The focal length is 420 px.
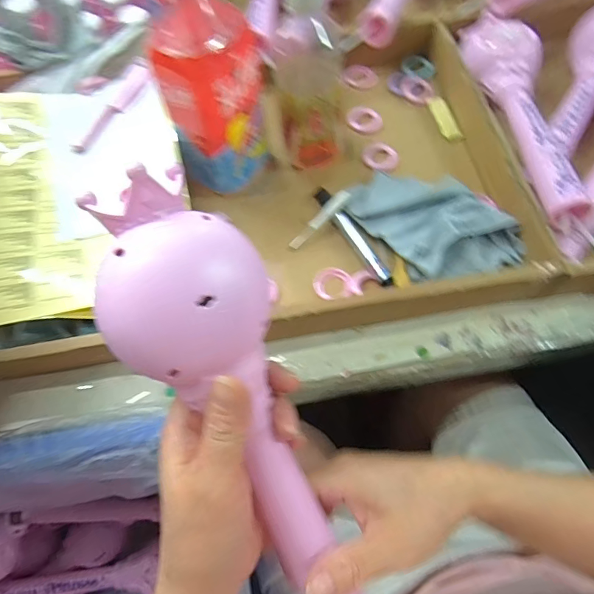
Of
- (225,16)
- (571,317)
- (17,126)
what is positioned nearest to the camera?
(225,16)

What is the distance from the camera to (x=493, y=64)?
0.471 m

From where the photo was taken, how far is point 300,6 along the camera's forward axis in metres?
0.343

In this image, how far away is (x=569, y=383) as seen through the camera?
0.709 m

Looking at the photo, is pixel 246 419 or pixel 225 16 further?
pixel 225 16

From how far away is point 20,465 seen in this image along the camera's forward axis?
35.1 cm

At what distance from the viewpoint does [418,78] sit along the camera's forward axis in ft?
1.787

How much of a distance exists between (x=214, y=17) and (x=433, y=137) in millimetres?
287

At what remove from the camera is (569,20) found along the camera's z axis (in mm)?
569

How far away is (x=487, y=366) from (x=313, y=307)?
0.176 m

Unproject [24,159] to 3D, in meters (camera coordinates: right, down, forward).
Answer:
(-0.299, -0.151, 0.462)

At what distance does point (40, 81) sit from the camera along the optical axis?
51.2 centimetres

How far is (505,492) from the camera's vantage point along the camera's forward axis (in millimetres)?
271

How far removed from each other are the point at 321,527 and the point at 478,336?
24.5 cm

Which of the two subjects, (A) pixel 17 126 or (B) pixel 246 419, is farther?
(A) pixel 17 126

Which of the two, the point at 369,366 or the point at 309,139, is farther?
the point at 309,139

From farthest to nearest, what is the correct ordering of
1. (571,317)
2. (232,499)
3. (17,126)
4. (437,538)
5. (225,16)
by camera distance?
(17,126), (571,317), (225,16), (437,538), (232,499)

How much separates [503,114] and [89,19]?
0.496 m

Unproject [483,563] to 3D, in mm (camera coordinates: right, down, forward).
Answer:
(180, 257, 407)

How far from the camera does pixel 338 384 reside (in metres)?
0.395

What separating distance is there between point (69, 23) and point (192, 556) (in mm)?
585

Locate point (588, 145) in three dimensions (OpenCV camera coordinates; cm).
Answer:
(32.8, -17.0, 47.5)

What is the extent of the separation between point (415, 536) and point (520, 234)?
0.301 m
